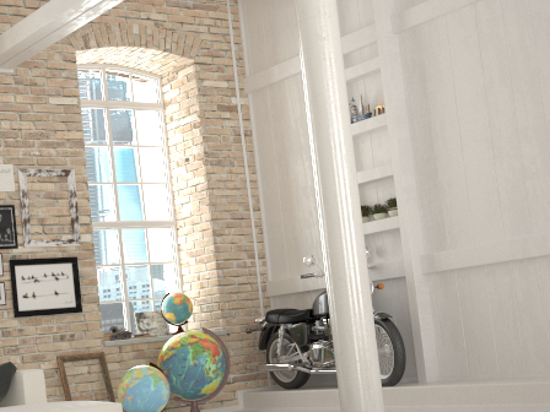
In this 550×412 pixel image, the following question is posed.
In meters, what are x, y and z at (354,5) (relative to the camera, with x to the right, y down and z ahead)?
(0.75, -1.94, 10.81)

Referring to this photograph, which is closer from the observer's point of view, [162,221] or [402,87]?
[402,87]

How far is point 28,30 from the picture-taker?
365 inches

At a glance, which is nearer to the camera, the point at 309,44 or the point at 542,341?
the point at 309,44

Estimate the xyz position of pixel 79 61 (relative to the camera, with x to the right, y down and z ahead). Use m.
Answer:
(-2.05, -1.51, 11.40)

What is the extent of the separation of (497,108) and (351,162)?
11.9ft

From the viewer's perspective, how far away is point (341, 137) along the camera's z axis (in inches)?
243

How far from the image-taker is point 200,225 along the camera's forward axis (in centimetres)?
1161

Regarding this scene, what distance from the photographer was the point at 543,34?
9.13 meters

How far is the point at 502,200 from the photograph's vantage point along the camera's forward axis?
31.0 feet

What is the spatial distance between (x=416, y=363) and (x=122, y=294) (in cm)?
327

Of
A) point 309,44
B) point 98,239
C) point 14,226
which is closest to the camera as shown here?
point 309,44

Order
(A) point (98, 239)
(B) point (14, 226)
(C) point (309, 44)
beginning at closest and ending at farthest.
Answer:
1. (C) point (309, 44)
2. (B) point (14, 226)
3. (A) point (98, 239)

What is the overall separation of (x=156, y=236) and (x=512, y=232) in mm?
4092

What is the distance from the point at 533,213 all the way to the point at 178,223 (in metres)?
4.17

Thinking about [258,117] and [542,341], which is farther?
[258,117]

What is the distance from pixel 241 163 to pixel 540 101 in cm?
371

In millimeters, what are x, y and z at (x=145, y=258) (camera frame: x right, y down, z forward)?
(-1399, 561, 11700)

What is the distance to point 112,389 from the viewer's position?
33.7 ft

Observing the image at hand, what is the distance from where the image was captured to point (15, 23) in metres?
10.4

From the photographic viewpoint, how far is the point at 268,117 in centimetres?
1184

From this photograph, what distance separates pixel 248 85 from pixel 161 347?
3080 millimetres

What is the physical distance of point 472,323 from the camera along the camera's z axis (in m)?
9.70
